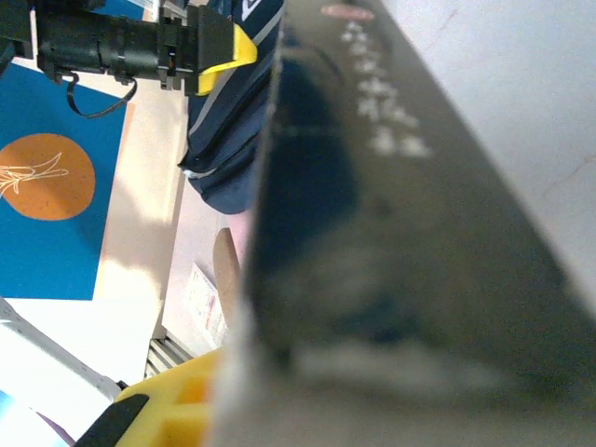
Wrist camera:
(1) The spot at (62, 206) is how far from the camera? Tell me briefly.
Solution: I'd say 0.690 m.
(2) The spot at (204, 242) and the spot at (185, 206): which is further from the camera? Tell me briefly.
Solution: The spot at (185, 206) is further.
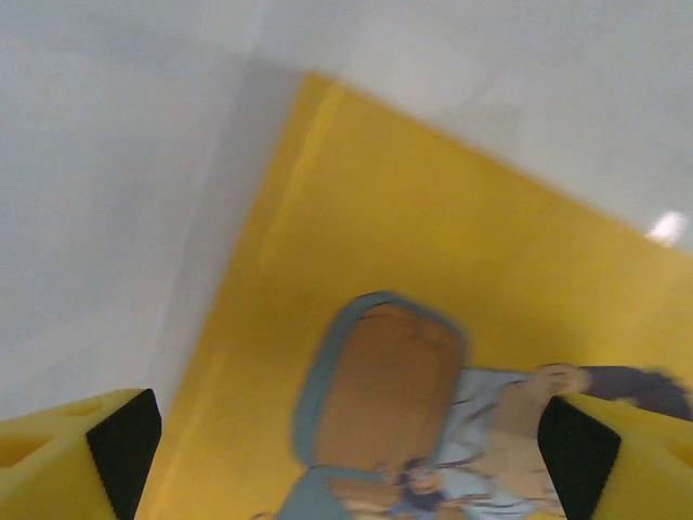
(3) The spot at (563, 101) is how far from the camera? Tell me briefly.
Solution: I'd say 0.087 m.
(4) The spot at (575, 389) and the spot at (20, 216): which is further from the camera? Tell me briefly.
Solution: The spot at (20, 216) is further.
